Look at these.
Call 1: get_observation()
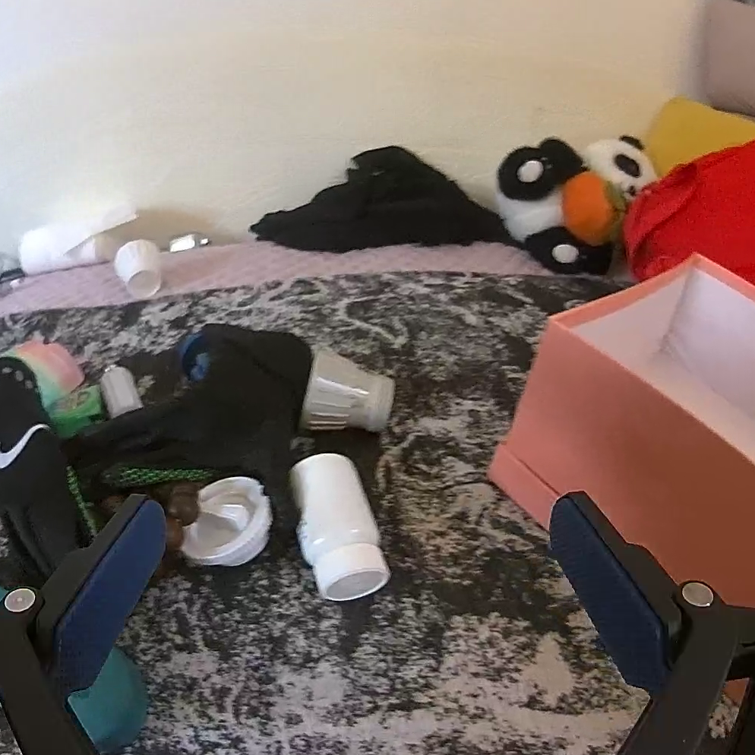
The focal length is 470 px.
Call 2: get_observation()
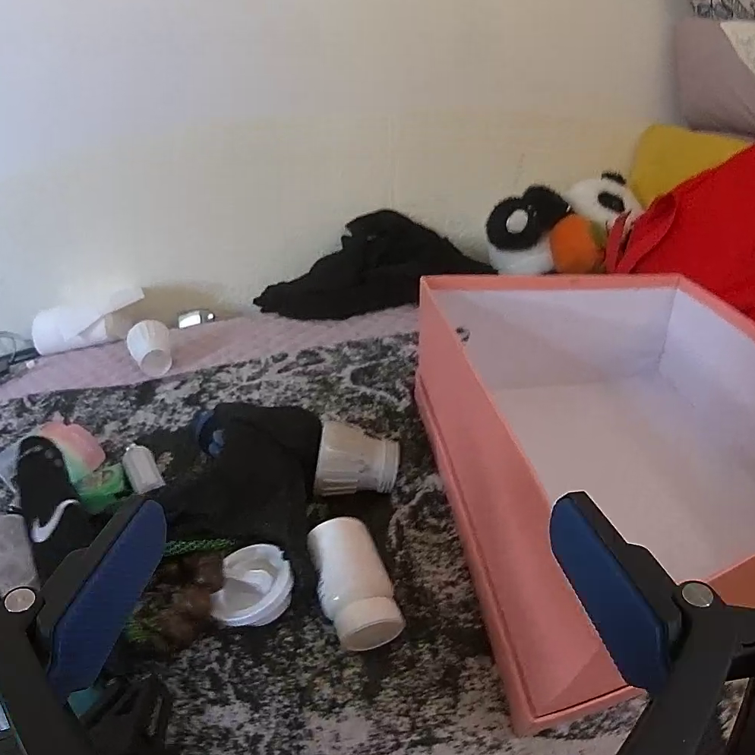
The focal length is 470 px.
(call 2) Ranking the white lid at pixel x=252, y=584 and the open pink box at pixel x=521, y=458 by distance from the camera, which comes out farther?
white lid
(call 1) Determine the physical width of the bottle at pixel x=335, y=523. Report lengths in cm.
4.3
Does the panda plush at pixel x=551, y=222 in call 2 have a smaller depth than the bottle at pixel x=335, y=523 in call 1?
Nope.
